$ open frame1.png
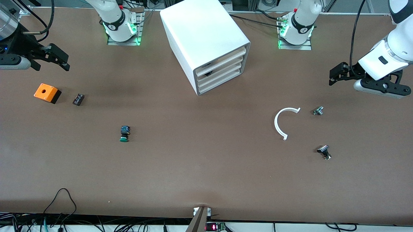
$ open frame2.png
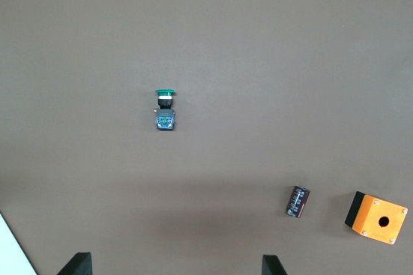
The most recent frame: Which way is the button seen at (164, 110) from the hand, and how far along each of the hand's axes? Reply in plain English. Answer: 5.3 centimetres to the left, 10.2 centimetres up and 42.1 centimetres forward in the gripper frame.
